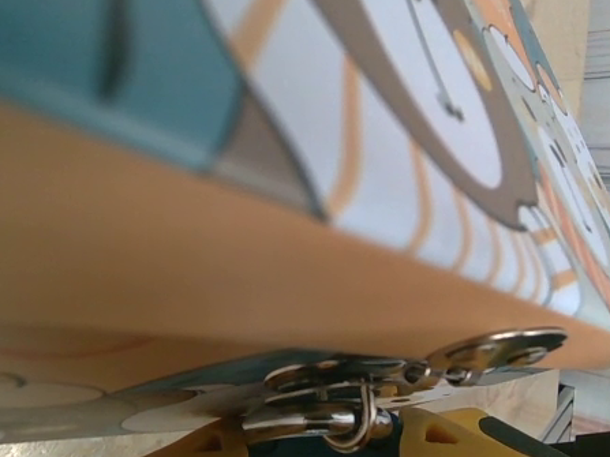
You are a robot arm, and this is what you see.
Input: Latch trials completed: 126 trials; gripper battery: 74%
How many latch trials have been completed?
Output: 126 latch trials have been completed.
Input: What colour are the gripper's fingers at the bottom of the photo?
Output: Yellow and black
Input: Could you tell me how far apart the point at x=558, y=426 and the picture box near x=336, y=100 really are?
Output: around 26 inches
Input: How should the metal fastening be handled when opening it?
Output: Work it loose gently, without yanking, so the metal parts don't bend or pull out.
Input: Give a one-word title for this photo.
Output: Latch
